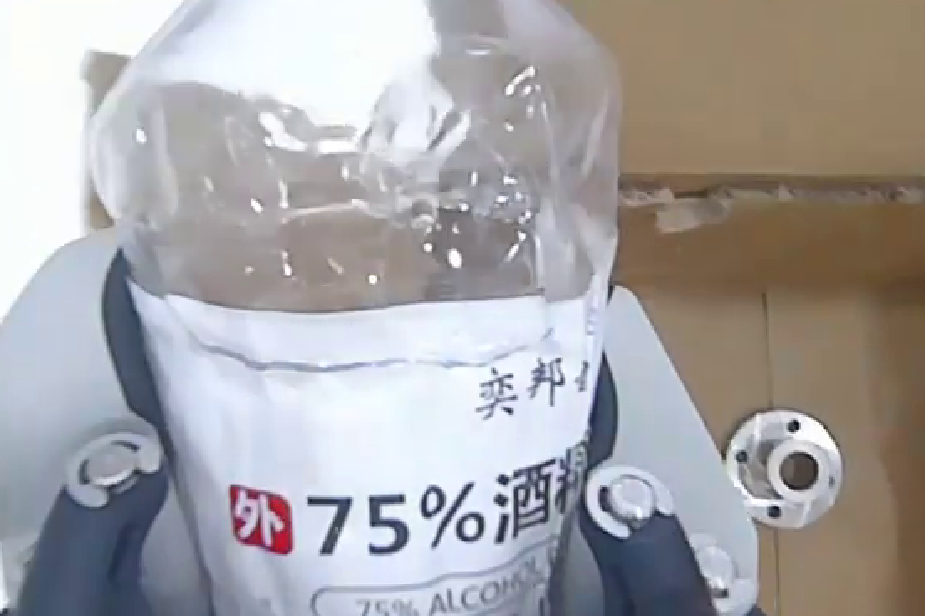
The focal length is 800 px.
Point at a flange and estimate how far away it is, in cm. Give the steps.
Position in the image: (788, 471)
Edges: (756, 412), (815, 521)
Span in pixels = sqrt((815 - 756)^2 + (521 - 412)^2) = 124 px
True span ≈ 5.9 cm
Depth = focal length * true span / span in pixels = 800 * 5.9 / 124 = 38.1 cm
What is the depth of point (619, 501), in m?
0.094
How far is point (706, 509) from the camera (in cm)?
9.8
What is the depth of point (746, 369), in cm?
39.5
